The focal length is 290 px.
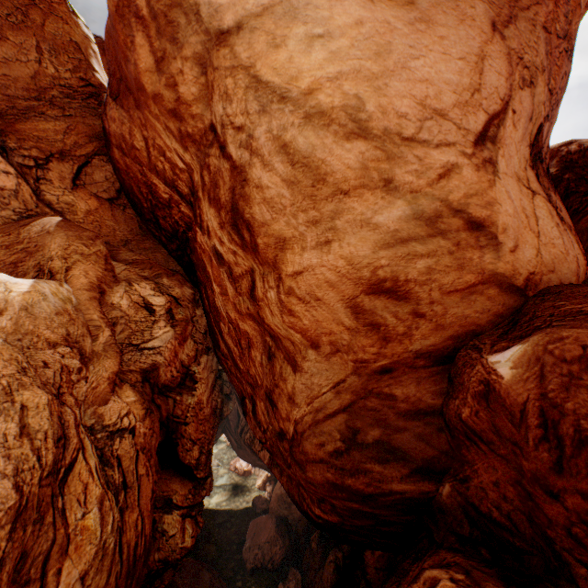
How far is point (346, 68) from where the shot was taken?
6.91 meters

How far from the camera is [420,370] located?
8.55 m

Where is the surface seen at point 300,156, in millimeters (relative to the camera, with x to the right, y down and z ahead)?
(166, -3309, 7082)

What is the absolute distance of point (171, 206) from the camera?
1359 centimetres

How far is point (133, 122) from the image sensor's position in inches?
479

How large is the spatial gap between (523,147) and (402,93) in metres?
4.97

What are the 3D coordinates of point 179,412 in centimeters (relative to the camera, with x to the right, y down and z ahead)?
(-485, 504, 1245)

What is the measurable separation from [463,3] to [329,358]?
1042cm

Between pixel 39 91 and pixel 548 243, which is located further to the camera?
pixel 39 91

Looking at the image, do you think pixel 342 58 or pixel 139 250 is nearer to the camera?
pixel 342 58

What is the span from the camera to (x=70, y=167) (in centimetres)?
1431

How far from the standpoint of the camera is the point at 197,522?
13.4 metres

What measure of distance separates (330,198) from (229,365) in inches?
362

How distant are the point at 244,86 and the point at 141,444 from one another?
11079mm

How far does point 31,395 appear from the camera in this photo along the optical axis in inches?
255

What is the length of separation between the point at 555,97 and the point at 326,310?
1114 centimetres

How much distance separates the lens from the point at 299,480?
1130 cm

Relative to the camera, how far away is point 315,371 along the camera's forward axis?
361 inches

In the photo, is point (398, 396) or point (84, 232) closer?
point (398, 396)

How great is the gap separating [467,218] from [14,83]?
19.8 meters

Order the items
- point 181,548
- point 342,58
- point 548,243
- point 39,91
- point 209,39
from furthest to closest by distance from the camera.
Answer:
point 39,91 > point 181,548 > point 548,243 > point 209,39 > point 342,58

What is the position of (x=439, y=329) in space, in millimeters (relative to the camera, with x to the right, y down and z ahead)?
(4001, 972, 8078)

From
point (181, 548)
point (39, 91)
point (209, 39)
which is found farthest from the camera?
point (39, 91)
